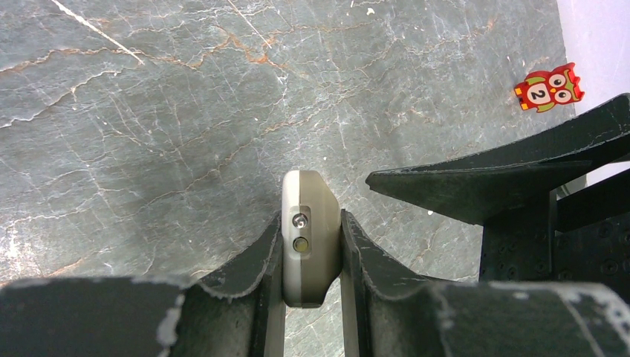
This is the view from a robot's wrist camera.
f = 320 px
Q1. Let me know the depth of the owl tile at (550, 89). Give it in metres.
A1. 0.421 m

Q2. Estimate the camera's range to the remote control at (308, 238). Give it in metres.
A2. 0.107 m

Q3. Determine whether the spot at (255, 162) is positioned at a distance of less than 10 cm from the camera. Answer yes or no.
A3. no

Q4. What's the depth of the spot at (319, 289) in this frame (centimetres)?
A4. 10.7 cm

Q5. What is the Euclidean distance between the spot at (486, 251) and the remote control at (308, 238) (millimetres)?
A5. 125 mm

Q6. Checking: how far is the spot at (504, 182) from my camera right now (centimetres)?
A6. 15.1 cm

